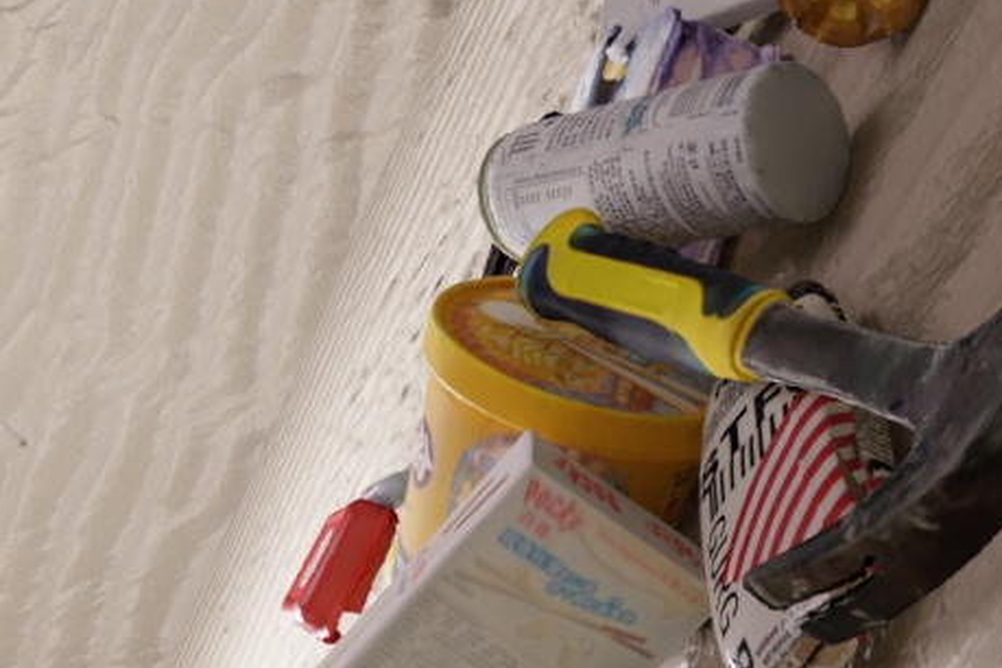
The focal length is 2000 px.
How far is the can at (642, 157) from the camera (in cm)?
74.9
